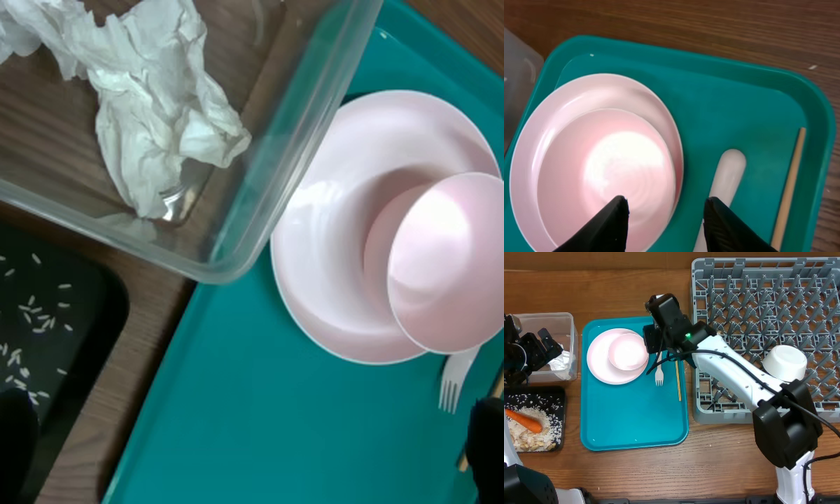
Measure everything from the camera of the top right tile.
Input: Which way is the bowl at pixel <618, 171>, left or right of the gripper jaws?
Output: left
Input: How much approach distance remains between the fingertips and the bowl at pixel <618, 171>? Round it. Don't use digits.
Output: eleven centimetres
